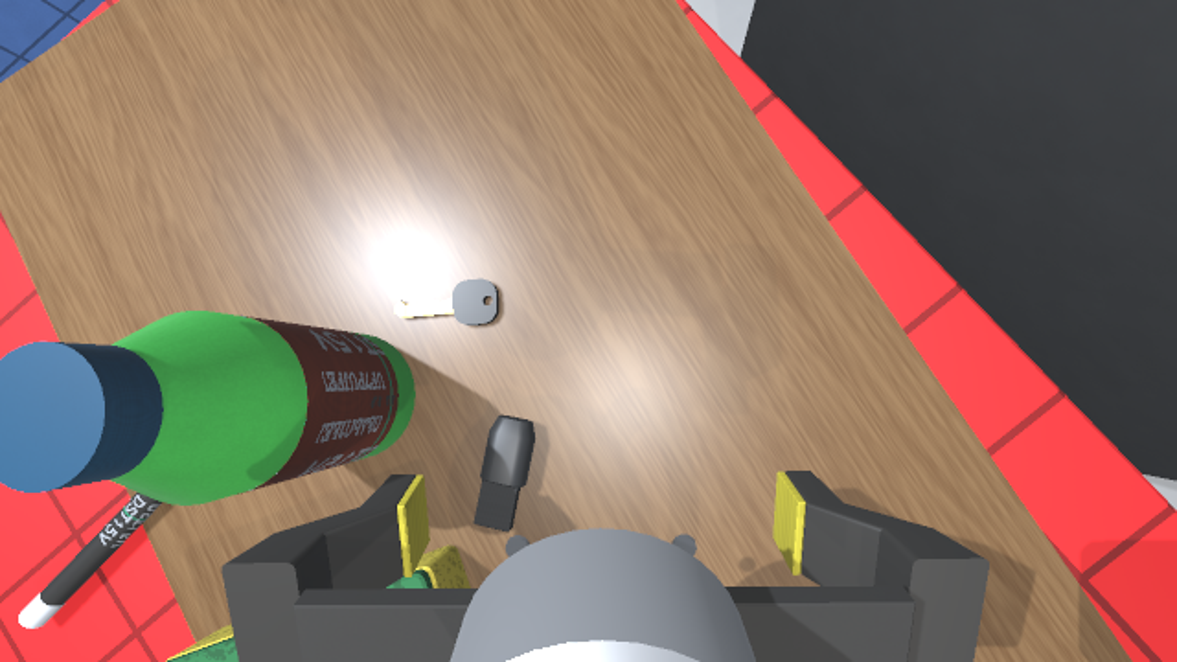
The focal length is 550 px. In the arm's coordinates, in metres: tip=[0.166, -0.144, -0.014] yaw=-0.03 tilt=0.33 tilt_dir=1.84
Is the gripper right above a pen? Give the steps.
Pen: at (89, 561)
Where the gripper would land: (611, 479)
Gap right in the picture: about -0.213 m
Gap up in the picture: about -0.033 m
Picture right, in the arm's axes = (cos(yaw), sin(yaw)) = (cos(-0.03), sin(-0.03)) = (1.000, -0.030)
Picture up, in the arm's axes = (-sin(yaw), cos(yaw)) = (0.030, 1.000)
Move = gap right * picture right + gap up * picture up = -0.213 * (1.000, -0.030) + (-0.033) * (0.030, 1.000) = (-0.214, -0.027) m
Target = tip + move = (0.166, -0.144) + (-0.214, -0.027) = (-0.048, -0.171) m
Distance to move = sqrt((-0.214)^2 + (-0.027)^2) = 0.216 m
Lined up (within 0.02 m)? 0.216 >= 0.02, so no
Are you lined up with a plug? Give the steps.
Plug: at (504, 471)
Where the gripper would land: (611, 479)
Gap right in the picture: about -0.038 m
Gap up in the picture: about 0.005 m
Picture right, in the arm's axes = (cos(yaw), sin(yaw)) = (cos(-0.03), sin(-0.03)) = (1.000, -0.030)
Picture up, in the arm's axes = (-sin(yaw), cos(yaw)) = (0.030, 1.000)
Move = gap right * picture right + gap up * picture up = -0.038 * (1.000, -0.030) + 0.005 * (0.030, 1.000) = (-0.038, 0.006) m
Target = tip + move = (0.166, -0.144) + (-0.038, 0.006) = (0.128, -0.138) m
Distance to move = sqrt((-0.038)^2 + 0.006^2) = 0.038 m
Lined up (within 0.02 m)? 0.038 >= 0.02, so no
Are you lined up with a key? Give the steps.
Key: at (458, 306)
Where the gripper would land: (611, 479)
Gap right in the picture: about -0.059 m
Gap up in the picture: about 0.068 m
Picture right, in the arm's axes = (cos(yaw), sin(yaw)) = (cos(-0.03), sin(-0.03)) = (1.000, -0.030)
Picture up, in the arm's axes = (-sin(yaw), cos(yaw)) = (0.030, 1.000)
Move = gap right * picture right + gap up * picture up = -0.059 * (1.000, -0.030) + 0.068 * (0.030, 1.000) = (-0.057, 0.070) m
Target = tip + move = (0.166, -0.144) + (-0.057, 0.070) = (0.109, -0.074) m
Distance to move = sqrt((-0.057)^2 + 0.070^2) = 0.090 m
Lined up (within 0.02 m)? 0.090 >= 0.02, so no
